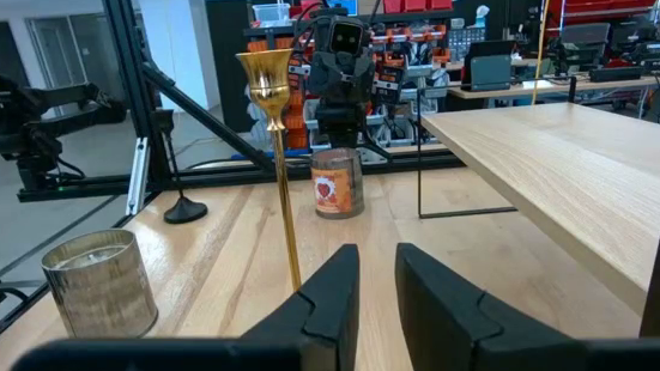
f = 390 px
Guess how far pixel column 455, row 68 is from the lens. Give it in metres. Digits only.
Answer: 2.33
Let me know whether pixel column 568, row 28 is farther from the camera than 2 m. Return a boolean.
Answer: True
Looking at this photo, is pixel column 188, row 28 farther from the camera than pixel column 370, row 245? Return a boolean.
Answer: True
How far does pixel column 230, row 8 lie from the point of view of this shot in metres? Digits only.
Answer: 3.78
